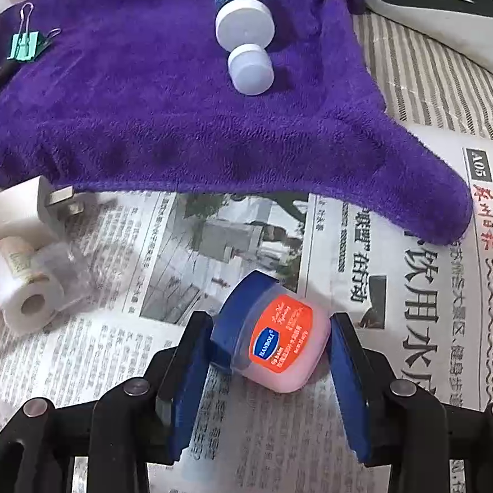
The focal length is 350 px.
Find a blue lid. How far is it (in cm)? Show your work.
Pixel: (255, 283)
Edge pixels: (212, 363), (261, 272)
Size in the image = √((261 − 212)² + (363 − 272)²) = 103 px
Real size ≈ 3.5 cm
Depth = focal length × real size / size in the image = 350 × 3.5 / 103 = 11.9 cm
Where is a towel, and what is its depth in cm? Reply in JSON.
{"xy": [130, 101], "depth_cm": 18.0}
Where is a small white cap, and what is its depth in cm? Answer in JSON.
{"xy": [249, 60], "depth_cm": 16.4}
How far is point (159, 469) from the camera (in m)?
0.096
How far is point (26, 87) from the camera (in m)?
0.196
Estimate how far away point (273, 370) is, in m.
0.103
